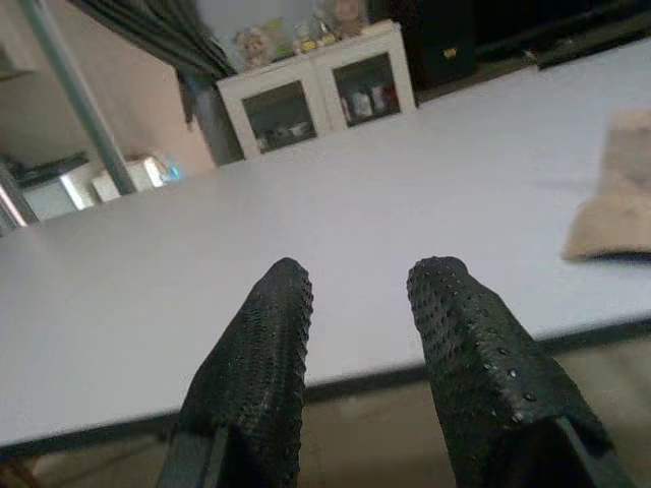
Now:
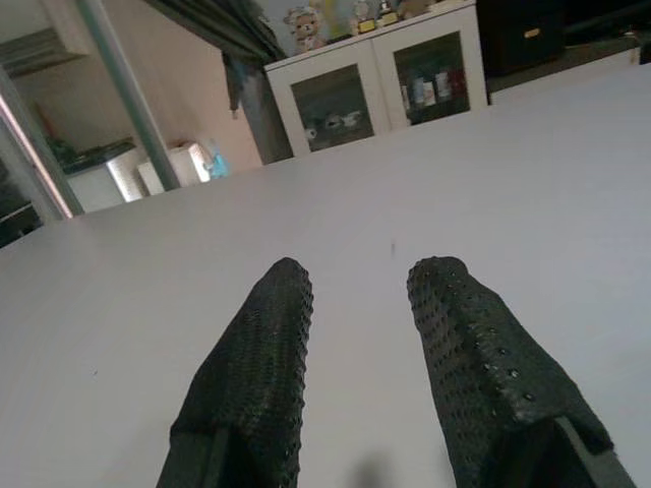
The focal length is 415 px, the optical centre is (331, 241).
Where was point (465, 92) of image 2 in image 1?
[397, 103]
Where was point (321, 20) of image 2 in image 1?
[268, 41]
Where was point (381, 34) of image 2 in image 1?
[322, 53]
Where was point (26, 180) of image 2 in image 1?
out of view
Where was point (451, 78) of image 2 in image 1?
[384, 92]
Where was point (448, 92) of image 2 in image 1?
[382, 104]
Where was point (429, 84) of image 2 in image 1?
[366, 97]
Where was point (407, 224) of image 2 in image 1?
[332, 197]
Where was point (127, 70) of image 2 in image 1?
[83, 86]
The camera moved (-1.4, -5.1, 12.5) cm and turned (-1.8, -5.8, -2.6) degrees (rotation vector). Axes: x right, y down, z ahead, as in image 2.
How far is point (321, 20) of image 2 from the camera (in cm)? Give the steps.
Match in image 1: (268, 41)
Lens distortion: small
Corrected for the turn = (268, 41) rotated by (1.8, 5.8, 2.6) degrees = (319, 25)
Parallax in y = 25 − 20 = 5 px, too small to triangulate
Depth ≈ 126.8 cm
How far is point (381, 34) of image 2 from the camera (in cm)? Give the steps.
Match in image 1: (322, 53)
Lens distortion: small
Corrected for the turn = (322, 53) rotated by (1.8, 5.8, 2.6) degrees = (373, 37)
Parallax in x = 373 − 381 = -8 px, too small to triangulate
Depth ≈ 112.0 cm
